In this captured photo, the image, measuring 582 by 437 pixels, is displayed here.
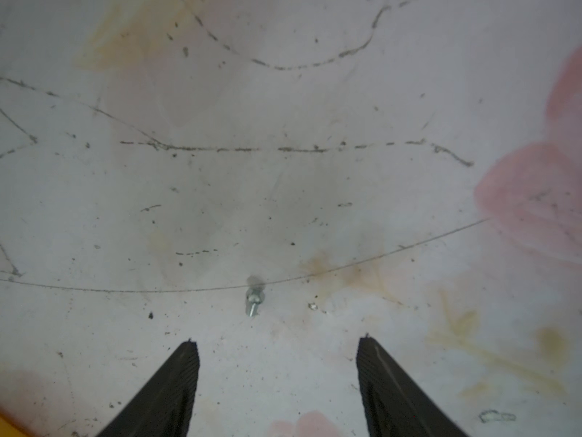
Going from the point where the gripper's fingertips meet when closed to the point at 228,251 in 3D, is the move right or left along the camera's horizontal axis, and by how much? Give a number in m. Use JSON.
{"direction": "left", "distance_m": 0.026}

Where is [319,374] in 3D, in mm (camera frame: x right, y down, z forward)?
(16, 82, 141)

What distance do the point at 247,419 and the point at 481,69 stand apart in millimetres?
205

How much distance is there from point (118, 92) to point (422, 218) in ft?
0.487

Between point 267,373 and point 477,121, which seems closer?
point 477,121

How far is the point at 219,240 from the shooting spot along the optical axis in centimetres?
12.2

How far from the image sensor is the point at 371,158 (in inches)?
4.35

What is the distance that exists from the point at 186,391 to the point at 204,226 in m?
0.064

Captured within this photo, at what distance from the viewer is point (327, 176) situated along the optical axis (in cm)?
11.3

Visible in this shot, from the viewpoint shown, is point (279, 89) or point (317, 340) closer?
point (279, 89)

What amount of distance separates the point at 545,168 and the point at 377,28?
8.9cm

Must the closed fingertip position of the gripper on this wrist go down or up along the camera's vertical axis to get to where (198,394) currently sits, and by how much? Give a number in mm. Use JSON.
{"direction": "down", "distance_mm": 52}

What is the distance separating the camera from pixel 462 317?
5.10 inches

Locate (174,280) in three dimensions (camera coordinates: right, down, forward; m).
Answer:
(-0.063, 0.031, 0.129)

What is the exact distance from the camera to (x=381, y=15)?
0.317ft

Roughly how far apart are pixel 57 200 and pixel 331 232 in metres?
0.141

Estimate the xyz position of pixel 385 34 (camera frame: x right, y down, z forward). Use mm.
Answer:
(37, -68, 98)

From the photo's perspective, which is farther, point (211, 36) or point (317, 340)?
point (317, 340)

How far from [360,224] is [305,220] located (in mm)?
26

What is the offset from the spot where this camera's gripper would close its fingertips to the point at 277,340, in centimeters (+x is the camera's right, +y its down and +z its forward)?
(-0.2, 1.4, 4.0)

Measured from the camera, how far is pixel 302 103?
0.345ft

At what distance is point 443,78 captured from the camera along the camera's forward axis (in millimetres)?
102

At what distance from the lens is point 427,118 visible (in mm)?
106

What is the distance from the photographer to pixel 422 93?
103mm

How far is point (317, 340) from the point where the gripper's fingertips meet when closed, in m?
0.046
